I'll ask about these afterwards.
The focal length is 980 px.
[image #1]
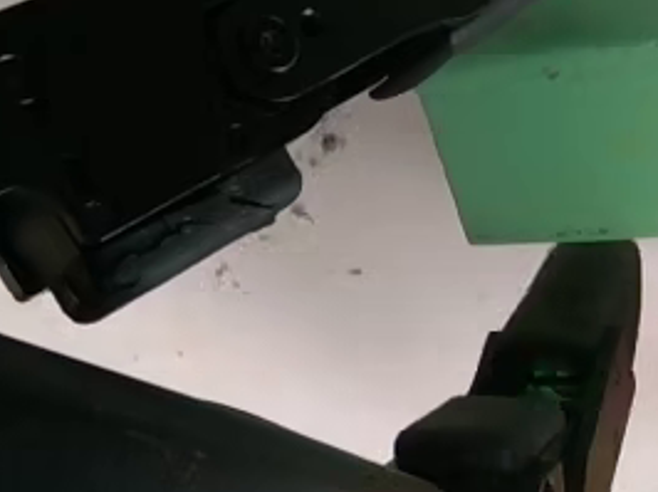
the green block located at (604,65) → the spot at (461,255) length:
128 mm
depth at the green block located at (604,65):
138 mm
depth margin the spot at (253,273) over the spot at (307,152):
48 mm
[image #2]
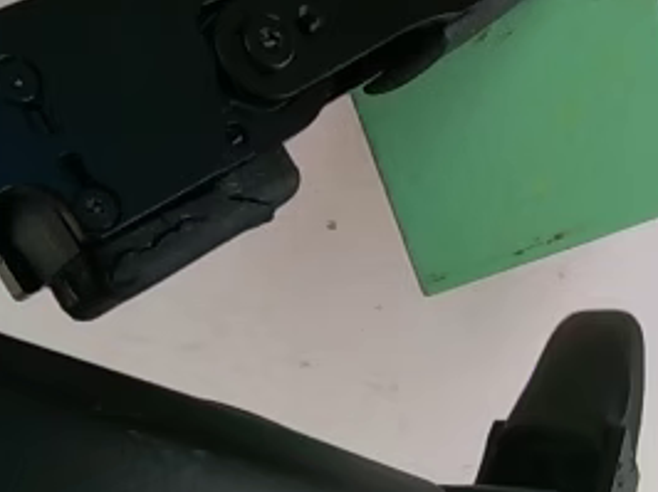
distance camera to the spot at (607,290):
340 mm
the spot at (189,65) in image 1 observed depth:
90 mm
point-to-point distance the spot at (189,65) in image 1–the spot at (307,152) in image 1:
148 mm
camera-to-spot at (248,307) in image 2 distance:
332 mm
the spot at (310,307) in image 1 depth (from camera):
295 mm
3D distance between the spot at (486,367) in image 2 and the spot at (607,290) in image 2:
52 mm
